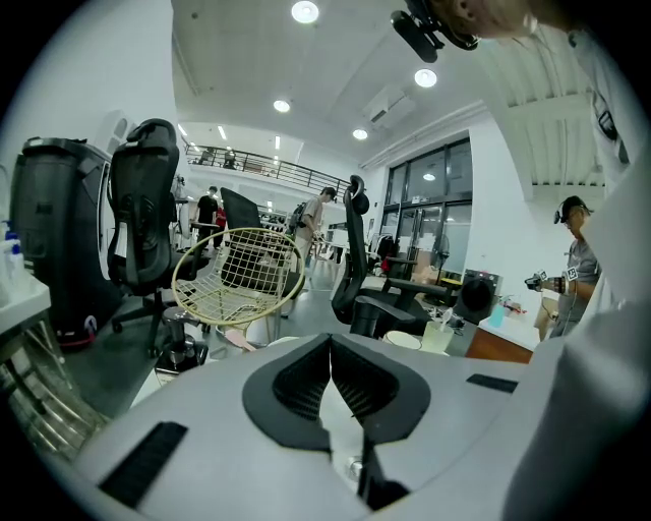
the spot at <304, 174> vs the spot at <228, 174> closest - The spot at <228, 174>.
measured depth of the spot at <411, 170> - 4.36 m.
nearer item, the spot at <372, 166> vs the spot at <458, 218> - The spot at <458, 218>.
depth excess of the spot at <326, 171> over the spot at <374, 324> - 5.14 m.
